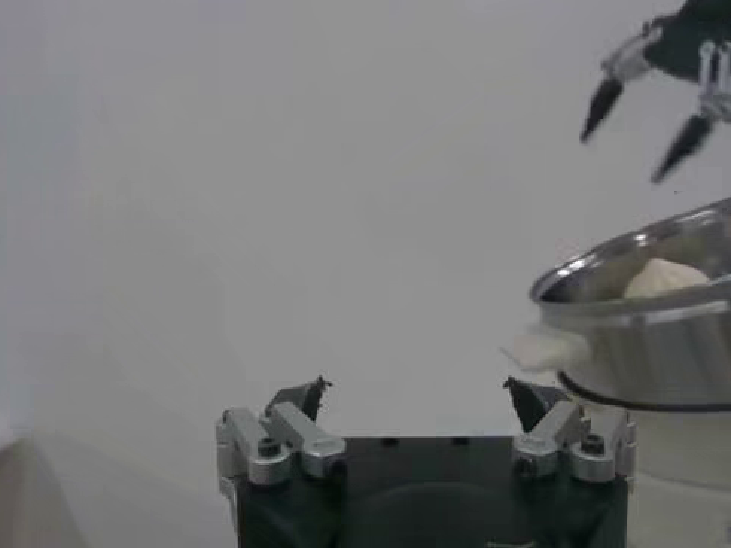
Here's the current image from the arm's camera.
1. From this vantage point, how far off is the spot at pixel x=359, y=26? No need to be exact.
65 cm.
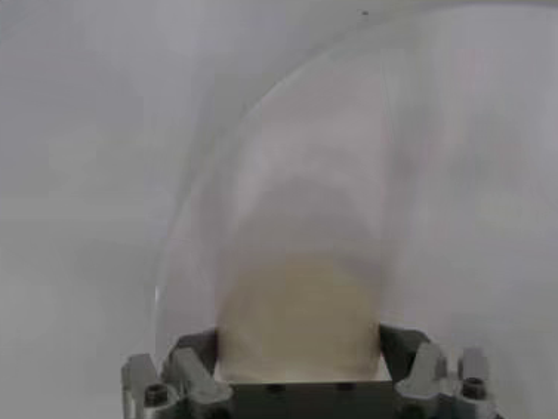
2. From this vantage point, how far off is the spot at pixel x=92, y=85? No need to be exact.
28 cm.
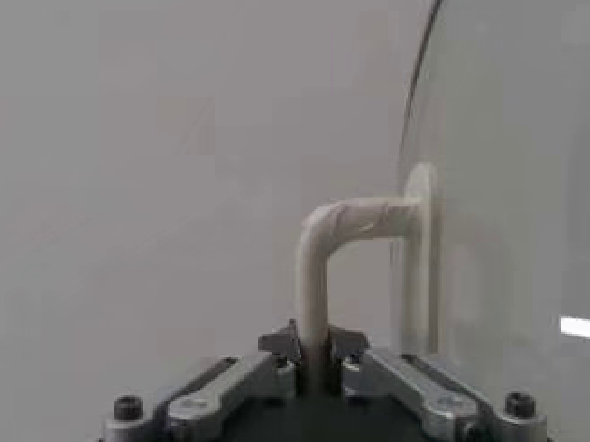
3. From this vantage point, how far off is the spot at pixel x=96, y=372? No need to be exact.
59 cm.
